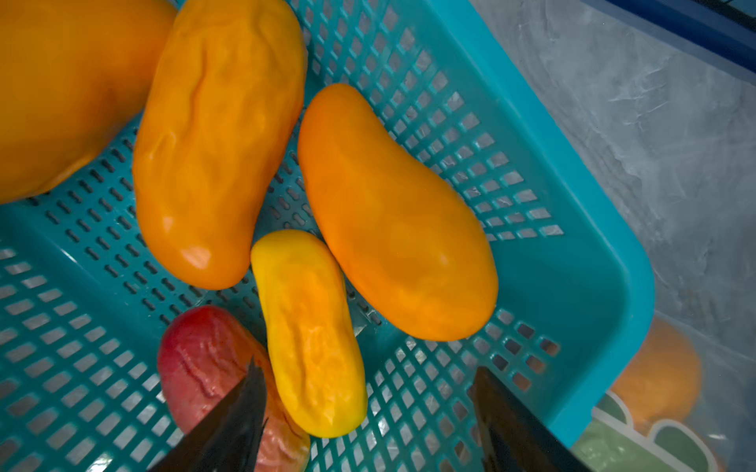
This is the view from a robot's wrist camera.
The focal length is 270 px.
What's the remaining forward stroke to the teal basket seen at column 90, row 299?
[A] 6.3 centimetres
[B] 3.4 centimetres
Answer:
A
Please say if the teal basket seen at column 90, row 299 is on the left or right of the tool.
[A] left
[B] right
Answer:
A
